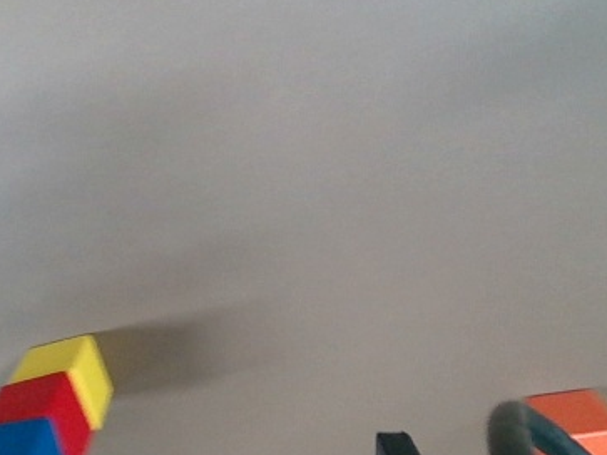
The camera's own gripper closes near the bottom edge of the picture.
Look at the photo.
Q1. What lateral offset do the fingertips have to make up to be aligned with the yellow block near (77, 357), in cm? Number only. Use signs: + is left.
A1. 8.8

Q2. Which side would I find the red block near (47, 397) on relative to my fingers, left or right?
A2. left

